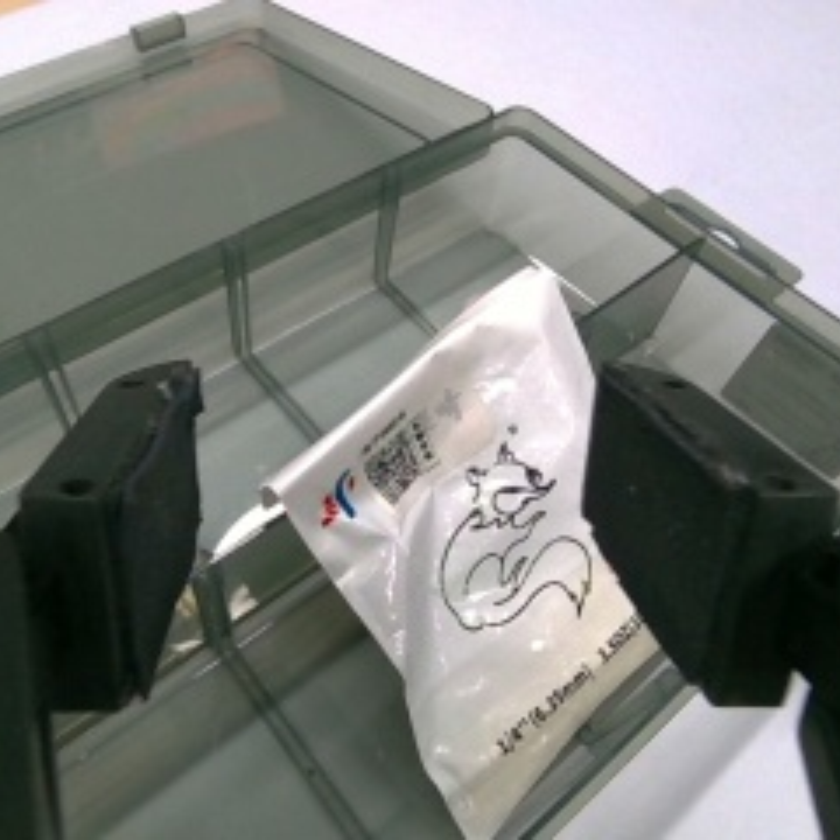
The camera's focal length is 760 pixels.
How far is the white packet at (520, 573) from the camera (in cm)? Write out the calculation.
Actual span ≈ 7.5 cm
Opposite edges: (403, 374), (597, 703)
Span in the image = √((597 - 403)² + (703 - 374)²) = 382 px
Depth = focal length × actual span / span in the image = 760 × 7.5 / 382 = 14.9 cm
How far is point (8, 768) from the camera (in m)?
0.051
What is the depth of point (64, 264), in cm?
21.8
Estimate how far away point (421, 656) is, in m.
0.136
